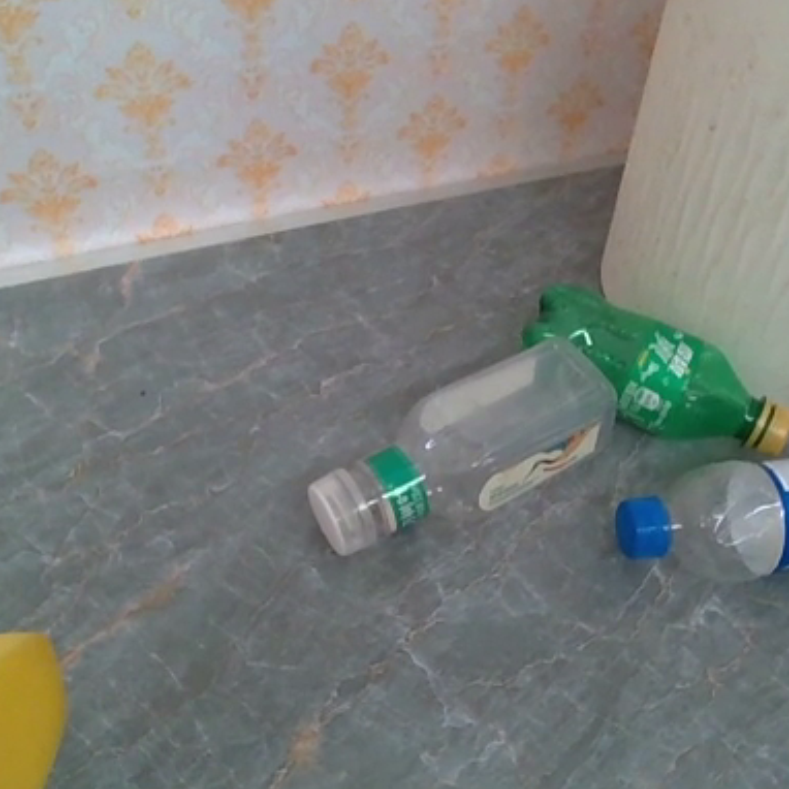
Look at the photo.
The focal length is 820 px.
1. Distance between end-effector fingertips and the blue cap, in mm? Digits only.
320
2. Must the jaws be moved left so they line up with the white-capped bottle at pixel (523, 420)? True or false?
False.
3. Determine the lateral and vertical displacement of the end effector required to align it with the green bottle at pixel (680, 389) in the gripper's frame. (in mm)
126 to the right; 134 down
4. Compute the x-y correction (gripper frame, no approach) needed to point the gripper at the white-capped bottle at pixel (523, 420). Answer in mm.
36 to the right; 131 down
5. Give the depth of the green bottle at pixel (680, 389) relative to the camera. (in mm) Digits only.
453
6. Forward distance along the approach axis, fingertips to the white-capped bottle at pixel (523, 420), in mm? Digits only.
294
